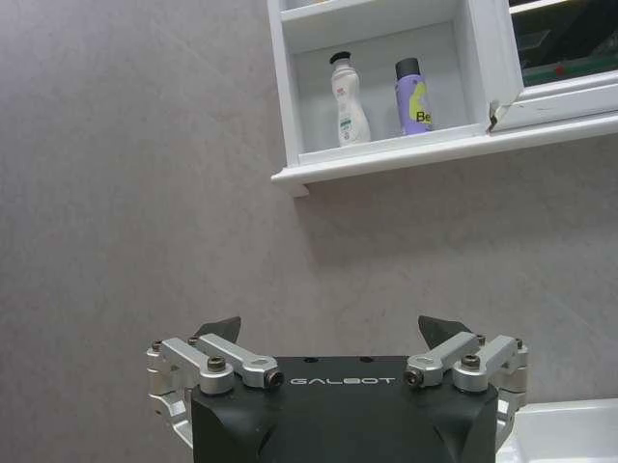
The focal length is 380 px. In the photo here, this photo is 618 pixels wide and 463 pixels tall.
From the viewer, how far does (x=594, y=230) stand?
549mm

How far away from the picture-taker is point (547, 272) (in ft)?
1.832

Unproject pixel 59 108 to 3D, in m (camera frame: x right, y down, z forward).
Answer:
(-0.479, -0.244, 0.711)

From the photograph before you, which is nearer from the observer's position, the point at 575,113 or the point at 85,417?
the point at 575,113

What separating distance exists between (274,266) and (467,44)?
43.7 centimetres

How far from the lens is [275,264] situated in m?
0.634

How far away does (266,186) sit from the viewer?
25.22 inches

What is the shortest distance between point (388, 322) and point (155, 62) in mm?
613

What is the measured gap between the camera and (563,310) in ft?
1.813

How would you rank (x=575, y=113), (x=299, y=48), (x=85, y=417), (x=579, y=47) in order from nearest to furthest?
(x=575, y=113)
(x=579, y=47)
(x=299, y=48)
(x=85, y=417)

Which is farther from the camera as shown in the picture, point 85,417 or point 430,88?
point 85,417

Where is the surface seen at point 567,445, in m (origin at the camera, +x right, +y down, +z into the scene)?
(0.347, 0.284, 0.511)

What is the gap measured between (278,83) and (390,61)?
19.5cm

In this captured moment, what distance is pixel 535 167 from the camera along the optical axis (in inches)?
22.28

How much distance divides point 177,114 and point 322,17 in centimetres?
30.2

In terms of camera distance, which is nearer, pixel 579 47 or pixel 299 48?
pixel 579 47

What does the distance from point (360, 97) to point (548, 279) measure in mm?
399

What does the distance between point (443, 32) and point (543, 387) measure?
56.1cm

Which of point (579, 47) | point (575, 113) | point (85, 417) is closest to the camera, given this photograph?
point (575, 113)

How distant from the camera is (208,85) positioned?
66.5cm

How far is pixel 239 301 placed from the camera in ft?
2.109

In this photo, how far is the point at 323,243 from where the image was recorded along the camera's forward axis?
0.620 metres

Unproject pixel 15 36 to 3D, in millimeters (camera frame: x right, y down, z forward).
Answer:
(-576, -391, 731)
